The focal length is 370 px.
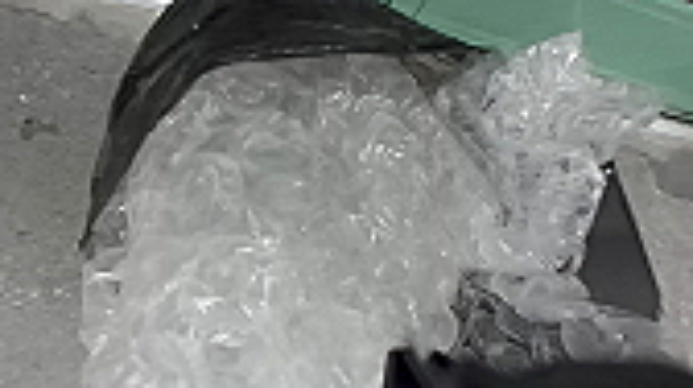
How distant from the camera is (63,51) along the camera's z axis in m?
0.566

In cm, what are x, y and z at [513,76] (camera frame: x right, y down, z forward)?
(8.5, -6.0, 19.0)

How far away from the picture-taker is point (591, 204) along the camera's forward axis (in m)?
0.200

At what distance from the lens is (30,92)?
53.3 centimetres

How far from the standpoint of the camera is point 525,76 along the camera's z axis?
0.189m

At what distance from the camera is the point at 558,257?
0.190 meters

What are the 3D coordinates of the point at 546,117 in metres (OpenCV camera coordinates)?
(0.102, -0.039, 0.190)

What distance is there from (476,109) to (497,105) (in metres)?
0.010

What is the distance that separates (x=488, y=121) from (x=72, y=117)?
588 mm

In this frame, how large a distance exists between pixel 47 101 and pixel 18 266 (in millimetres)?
233

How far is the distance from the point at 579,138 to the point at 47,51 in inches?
27.42

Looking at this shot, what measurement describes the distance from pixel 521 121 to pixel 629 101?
0.049 m

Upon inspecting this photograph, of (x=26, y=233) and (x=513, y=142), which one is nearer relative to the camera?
(x=513, y=142)

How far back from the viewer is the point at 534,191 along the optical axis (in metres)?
0.194

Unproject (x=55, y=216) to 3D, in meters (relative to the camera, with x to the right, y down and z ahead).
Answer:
(-0.390, 0.030, 0.504)

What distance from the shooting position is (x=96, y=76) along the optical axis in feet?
1.884

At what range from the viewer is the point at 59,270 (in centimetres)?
49.4

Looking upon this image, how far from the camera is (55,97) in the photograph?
1.780ft

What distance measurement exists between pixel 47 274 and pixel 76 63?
1.027ft
